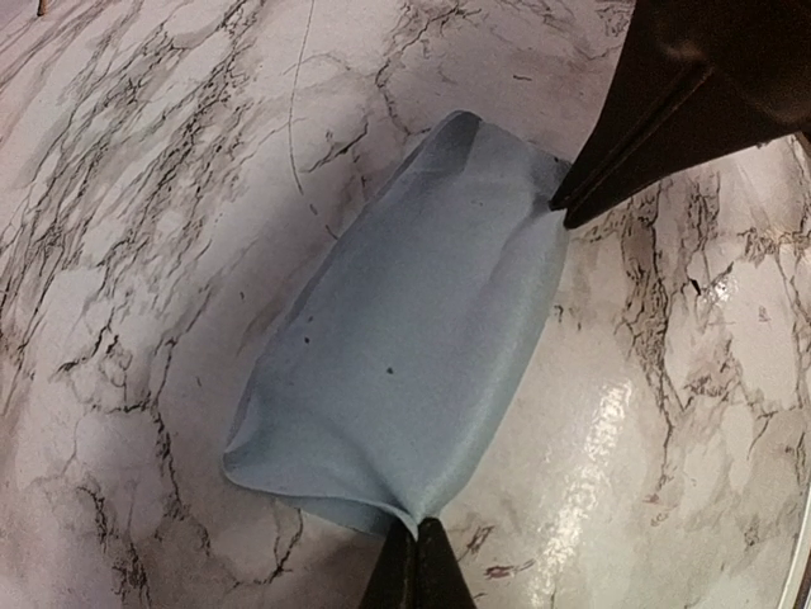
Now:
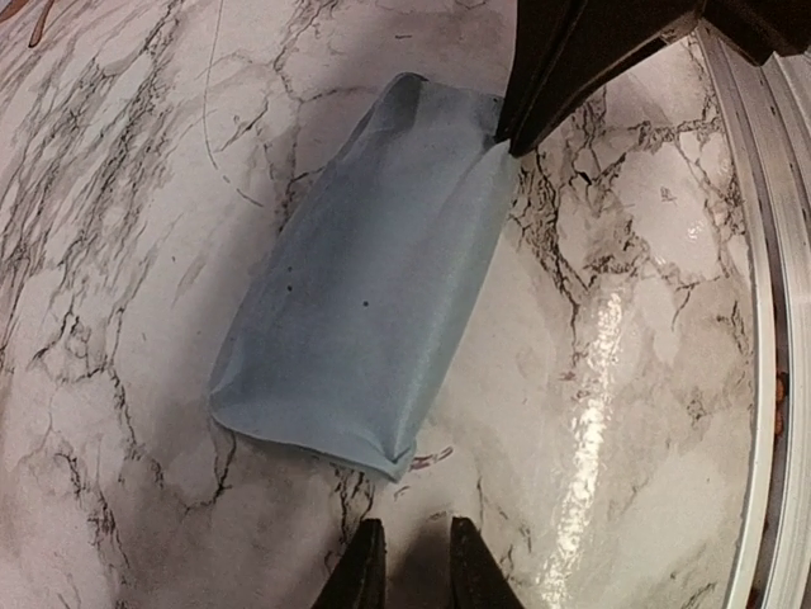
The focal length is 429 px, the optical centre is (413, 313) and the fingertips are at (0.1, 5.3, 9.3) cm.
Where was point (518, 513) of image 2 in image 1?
out of view
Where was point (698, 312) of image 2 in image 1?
[771, 442]
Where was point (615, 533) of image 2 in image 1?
out of view
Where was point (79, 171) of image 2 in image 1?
[132, 156]
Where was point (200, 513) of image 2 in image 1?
[252, 589]
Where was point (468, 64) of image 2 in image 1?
[588, 126]
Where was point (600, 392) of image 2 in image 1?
[676, 516]
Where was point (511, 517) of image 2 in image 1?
out of view
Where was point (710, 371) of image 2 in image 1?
[770, 500]
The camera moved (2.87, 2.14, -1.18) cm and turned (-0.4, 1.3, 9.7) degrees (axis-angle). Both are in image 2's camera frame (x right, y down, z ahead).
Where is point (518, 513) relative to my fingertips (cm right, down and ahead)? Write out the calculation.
Match in image 1: out of view, so can't triangulate
Depth ≈ 10.0 cm
Right of the camera ≈ 2.7 cm
Down from the camera ≈ 5.1 cm
Offset = (right, down, depth) - fingertips = (2.7, 5.1, 10.0) - (0.1, 5.3, 9.3) = (2.6, -0.2, 0.7) cm
Between the fingers? maybe
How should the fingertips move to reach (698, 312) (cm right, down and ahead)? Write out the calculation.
Match in image 1: (771, 442)
Lens distortion: too large to triangulate
Depth ≈ 11.6 cm
Right of the camera ≈ 9.1 cm
Down from the camera ≈ 0.0 cm
Offset = (right, down, depth) - fingertips = (9.1, 0.0, 11.6) - (0.1, 5.3, 9.3) = (9.0, -5.3, 2.3) cm
Between the fingers? no
